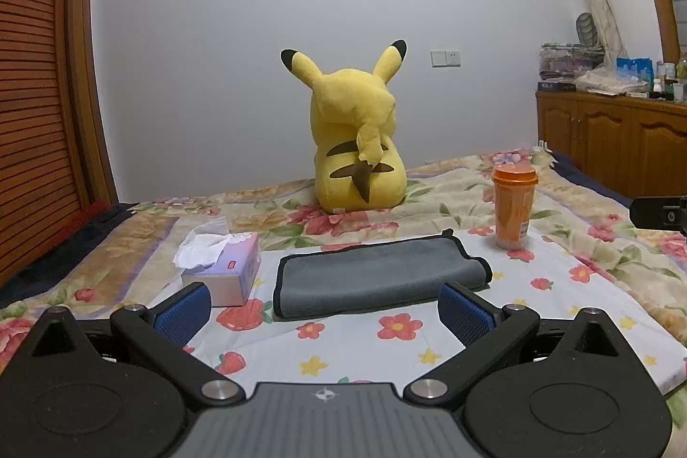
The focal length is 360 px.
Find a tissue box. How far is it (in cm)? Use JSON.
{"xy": [229, 278], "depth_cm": 47.4}
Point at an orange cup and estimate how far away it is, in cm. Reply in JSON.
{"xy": [514, 182], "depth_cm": 51.1}
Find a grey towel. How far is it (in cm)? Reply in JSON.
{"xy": [359, 278], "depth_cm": 50.4}
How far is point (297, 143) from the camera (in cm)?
185.5
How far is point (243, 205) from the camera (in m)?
1.043
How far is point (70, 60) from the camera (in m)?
0.760
